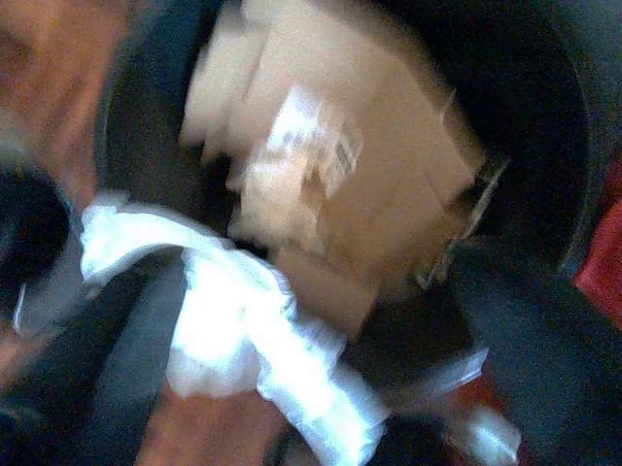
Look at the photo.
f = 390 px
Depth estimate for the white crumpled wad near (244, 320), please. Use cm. 12.0 cm
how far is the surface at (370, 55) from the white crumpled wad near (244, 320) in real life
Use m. 0.256 m
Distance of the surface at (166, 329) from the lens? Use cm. 9.0 cm
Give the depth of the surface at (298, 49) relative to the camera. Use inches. 12.4 in
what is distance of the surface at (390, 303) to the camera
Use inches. 12.9 in
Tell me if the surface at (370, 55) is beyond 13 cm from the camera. yes
